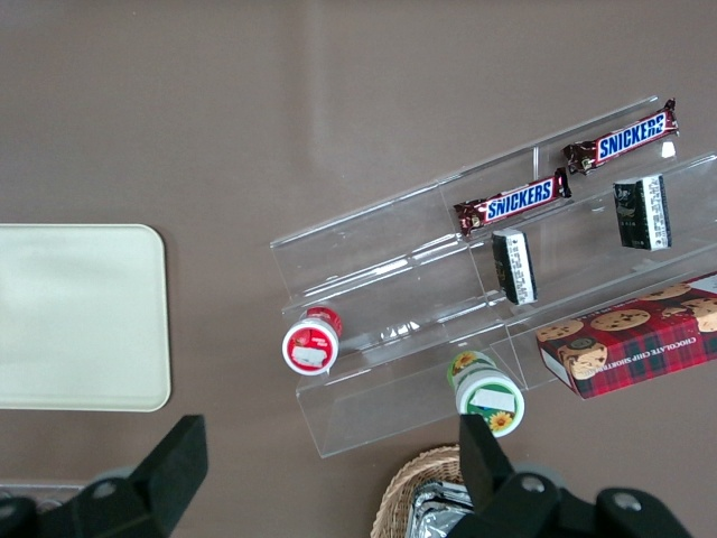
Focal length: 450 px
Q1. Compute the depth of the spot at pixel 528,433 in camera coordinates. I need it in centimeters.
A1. ~58.5 cm

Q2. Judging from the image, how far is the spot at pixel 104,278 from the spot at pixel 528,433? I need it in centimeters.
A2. ~59.1 cm

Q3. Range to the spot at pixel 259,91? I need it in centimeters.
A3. ~54.8 cm

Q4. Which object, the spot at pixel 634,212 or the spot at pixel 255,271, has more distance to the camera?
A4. the spot at pixel 255,271

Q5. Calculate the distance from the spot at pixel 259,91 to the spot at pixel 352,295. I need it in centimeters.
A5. ~27.7 cm

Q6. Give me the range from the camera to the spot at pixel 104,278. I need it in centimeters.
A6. ~58.7 cm

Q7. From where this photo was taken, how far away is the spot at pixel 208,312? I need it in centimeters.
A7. ~58.4 cm

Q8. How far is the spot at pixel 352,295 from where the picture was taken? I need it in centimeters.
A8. ~56.9 cm

